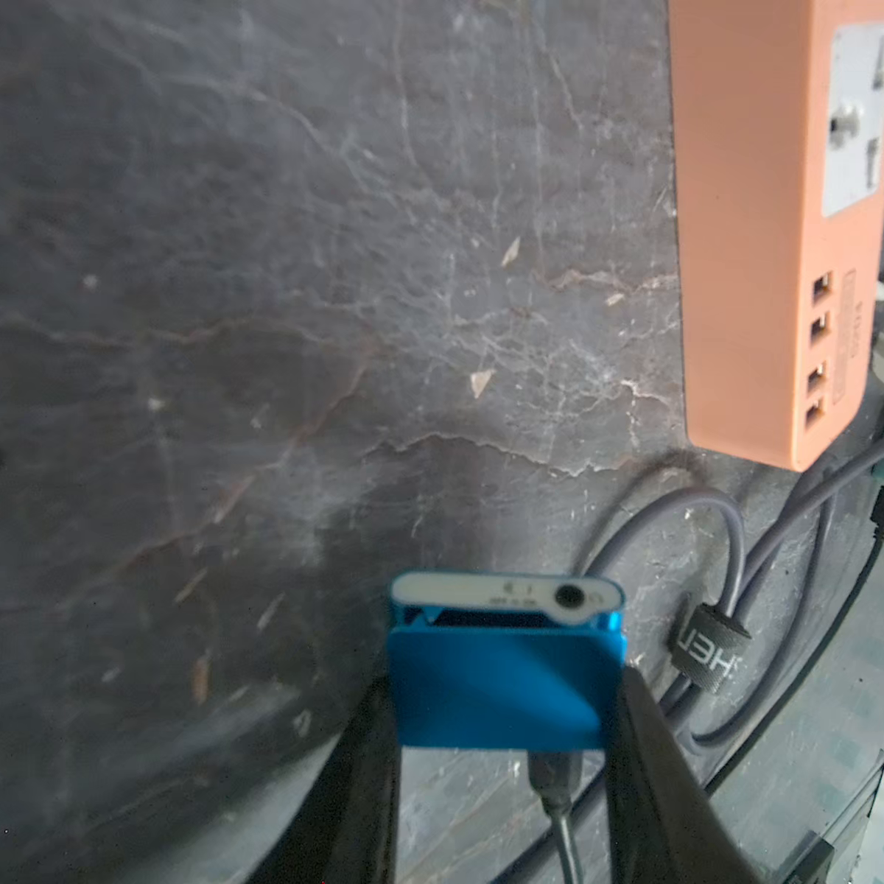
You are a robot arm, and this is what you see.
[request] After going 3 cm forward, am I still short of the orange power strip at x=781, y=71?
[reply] yes
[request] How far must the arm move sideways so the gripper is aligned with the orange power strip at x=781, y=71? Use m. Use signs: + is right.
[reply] 0.057
